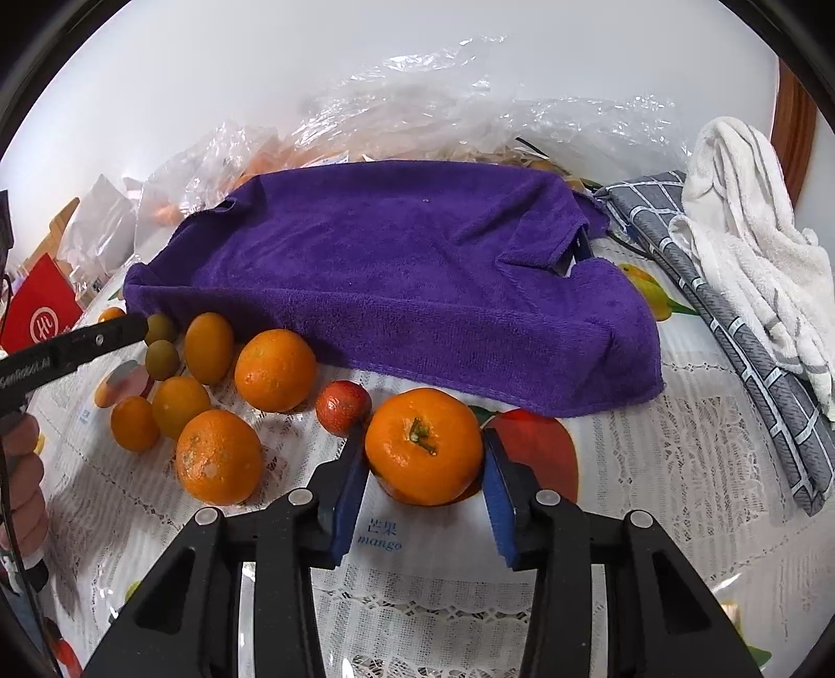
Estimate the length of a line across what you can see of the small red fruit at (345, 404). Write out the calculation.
True size ≈ 2.4 cm
Opposite edges: (317, 420), (368, 392)
Apparent size = √((368 − 317)² + (420 − 392)²) = 58 px
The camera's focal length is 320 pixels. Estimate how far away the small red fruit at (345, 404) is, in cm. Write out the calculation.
Depth = focal length × true size / apparent size = 320 × 2.4 / 58 = 13.2 cm
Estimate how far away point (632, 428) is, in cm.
12.5
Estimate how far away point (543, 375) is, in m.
0.128
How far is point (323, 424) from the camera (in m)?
0.126
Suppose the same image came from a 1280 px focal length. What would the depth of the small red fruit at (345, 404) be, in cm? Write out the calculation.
Depth = focal length × true size / apparent size = 1280 × 2.4 / 58 = 53.0 cm
